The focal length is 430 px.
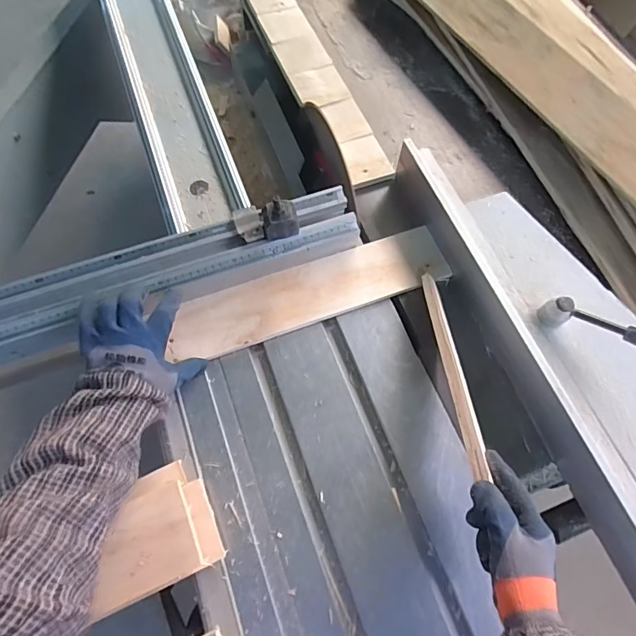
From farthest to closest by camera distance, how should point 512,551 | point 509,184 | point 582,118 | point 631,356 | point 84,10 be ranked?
1. point 84,10
2. point 509,184
3. point 582,118
4. point 631,356
5. point 512,551

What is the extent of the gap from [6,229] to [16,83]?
396mm

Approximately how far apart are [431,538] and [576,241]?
0.48 metres

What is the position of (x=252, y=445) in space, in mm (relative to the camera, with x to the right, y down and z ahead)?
(-82, 158, 535)

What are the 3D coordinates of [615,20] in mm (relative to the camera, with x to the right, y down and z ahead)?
(1367, -1367, 1977)

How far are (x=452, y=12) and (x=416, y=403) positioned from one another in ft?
2.27

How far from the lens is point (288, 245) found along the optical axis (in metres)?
0.59

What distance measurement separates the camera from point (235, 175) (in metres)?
0.81

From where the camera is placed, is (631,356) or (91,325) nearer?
(91,325)

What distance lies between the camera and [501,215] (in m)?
0.63

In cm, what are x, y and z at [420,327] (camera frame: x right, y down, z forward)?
(14.6, 1.4, 61.2)

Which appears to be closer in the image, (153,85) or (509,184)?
(509,184)

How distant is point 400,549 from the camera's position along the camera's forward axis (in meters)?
0.50

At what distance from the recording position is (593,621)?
3.728ft

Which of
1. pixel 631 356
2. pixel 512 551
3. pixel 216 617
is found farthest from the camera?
pixel 631 356

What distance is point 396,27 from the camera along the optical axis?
0.86 metres

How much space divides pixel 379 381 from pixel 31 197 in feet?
3.86

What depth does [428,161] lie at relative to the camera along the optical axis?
0.66 m

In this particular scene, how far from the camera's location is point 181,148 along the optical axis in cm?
85.1

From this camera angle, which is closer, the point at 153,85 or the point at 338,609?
the point at 338,609

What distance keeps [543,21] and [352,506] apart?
0.81m

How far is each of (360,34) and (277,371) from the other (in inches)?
27.78

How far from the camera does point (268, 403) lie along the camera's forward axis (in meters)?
0.56
